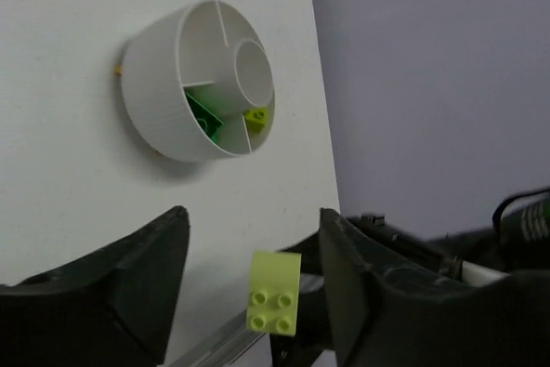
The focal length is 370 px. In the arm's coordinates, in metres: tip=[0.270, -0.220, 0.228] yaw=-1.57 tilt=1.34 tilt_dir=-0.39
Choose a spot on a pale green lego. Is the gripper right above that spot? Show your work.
Pale green lego: at (275, 271)
Going straight down, the gripper lands at: (3, 234)
Offset right in the picture ≈ 0.083 m
Offset up in the picture ≈ -0.024 m
Picture right, in the arm's axes = (cos(yaw), sin(yaw)) = (cos(-1.57), sin(-1.57)) = (0.001, -1.000)
Picture up, in the arm's axes = (-sin(yaw), cos(yaw)) = (1.000, 0.001)
Move = offset right * picture right + offset up * picture up = 0.083 * (0.001, -1.000) + (-0.024) * (1.000, 0.001) = (-0.024, -0.083) m
Goal = tip + move = (0.270, -0.220) + (-0.024, -0.083) = (0.246, -0.303) m
Length of the move = sqrt((-0.024)^2 + (-0.083)^2) = 0.086 m
Lined up (within 0.02 m)? 0.086 >= 0.02, so no
